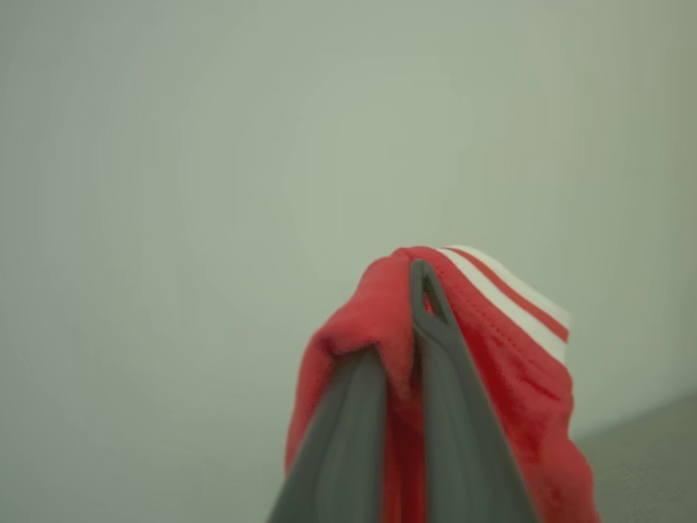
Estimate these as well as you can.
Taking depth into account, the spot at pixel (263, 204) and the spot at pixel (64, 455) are 42.4 cm apart.
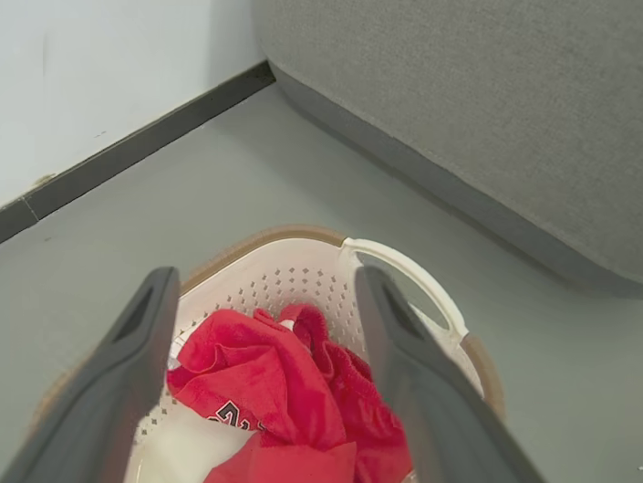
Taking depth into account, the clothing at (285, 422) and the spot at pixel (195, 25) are 47.2 cm apart.
